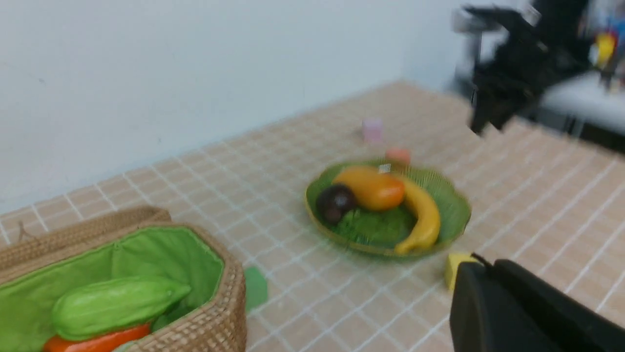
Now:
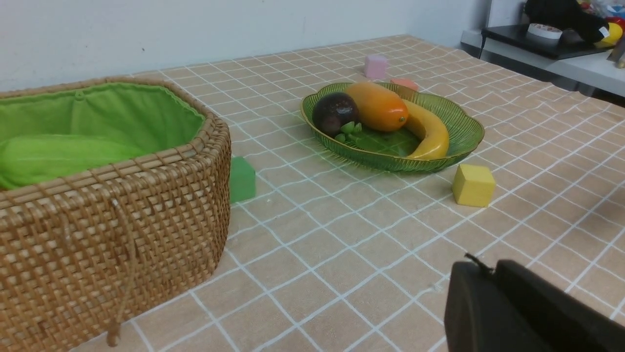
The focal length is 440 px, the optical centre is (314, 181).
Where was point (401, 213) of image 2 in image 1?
[398, 308]
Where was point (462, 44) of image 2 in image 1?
[457, 79]
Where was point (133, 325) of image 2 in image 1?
out of view
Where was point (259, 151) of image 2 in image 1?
[269, 244]
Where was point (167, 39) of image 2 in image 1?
[180, 128]
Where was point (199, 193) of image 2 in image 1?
[221, 340]
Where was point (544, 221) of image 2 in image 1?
hidden
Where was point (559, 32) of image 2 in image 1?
hidden
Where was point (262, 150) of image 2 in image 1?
[272, 243]
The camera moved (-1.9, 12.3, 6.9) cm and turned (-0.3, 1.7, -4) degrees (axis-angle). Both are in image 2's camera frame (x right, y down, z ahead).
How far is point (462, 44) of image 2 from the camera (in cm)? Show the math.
In image 1: (457, 79)
Lens distortion: small
Without the rotation = (457, 79) rotated by (0.3, -1.7, 4) degrees = (450, 87)
Parallax in y = 87 - 44 = 43 px
Pixels from centre = 87 - 181 = -94 px
Depth = (focal length × move down - pixels from centre × move ahead) / parallax = (440 × 12.3 - (-94) × 6.9) / 43 = (5412 - (-648.6)) / 43 = 6060.6 / 43 = 140.9 cm
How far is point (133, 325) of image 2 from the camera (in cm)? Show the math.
In image 1: out of view, so can't triangulate
Depth by eye ≈ 33.0 cm
